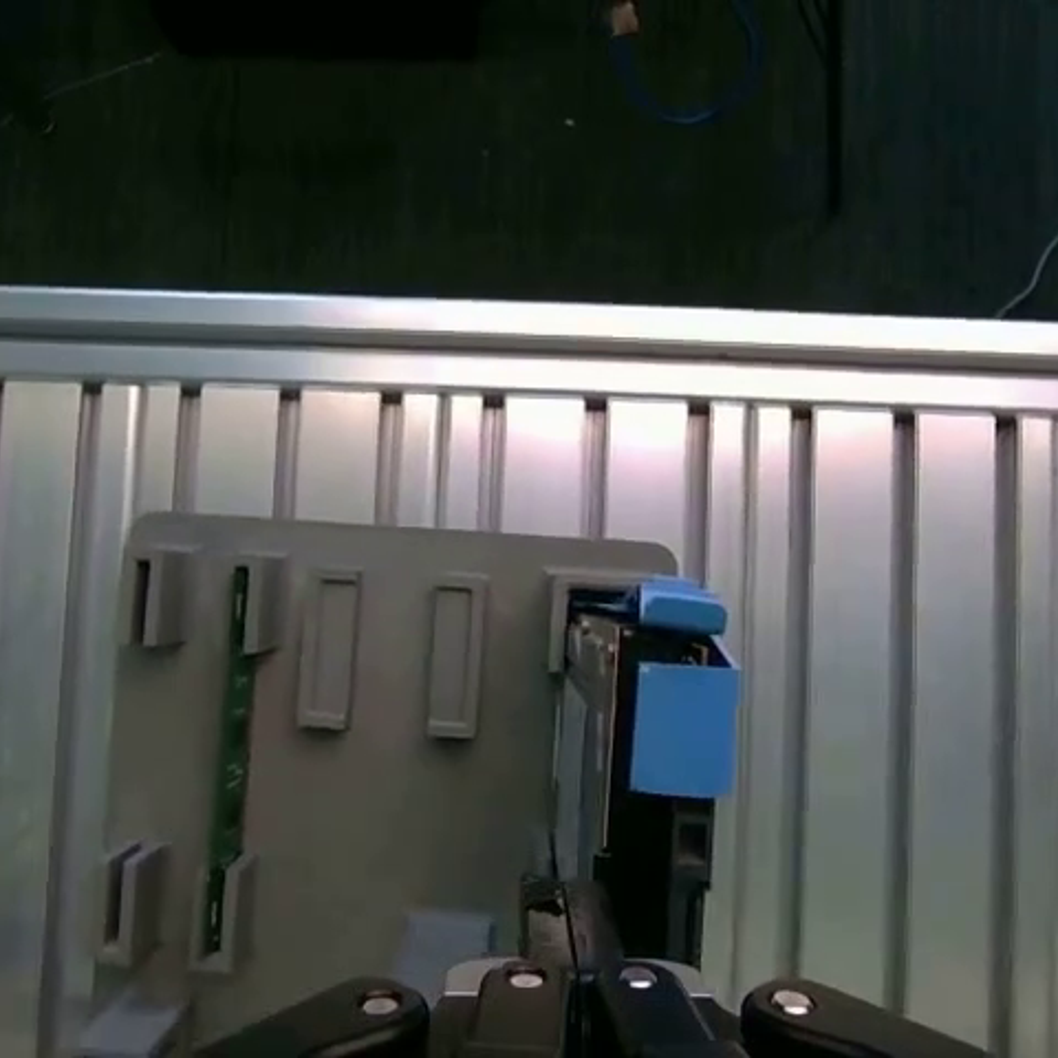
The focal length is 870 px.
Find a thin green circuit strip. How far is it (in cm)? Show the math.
Position in the image: (234, 717)
Edge pixels: (218, 952), (247, 569)
Span in the image = √((247 − 218)² + (952 − 569)²) = 384 px
Physical span ≈ 13.3 cm
Depth = focal length × physical span ÷ span in the image = 870 × 13.3 ÷ 384 = 30.1 cm
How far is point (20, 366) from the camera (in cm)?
33.7
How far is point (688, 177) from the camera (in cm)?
115.2
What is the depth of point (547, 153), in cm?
115.4
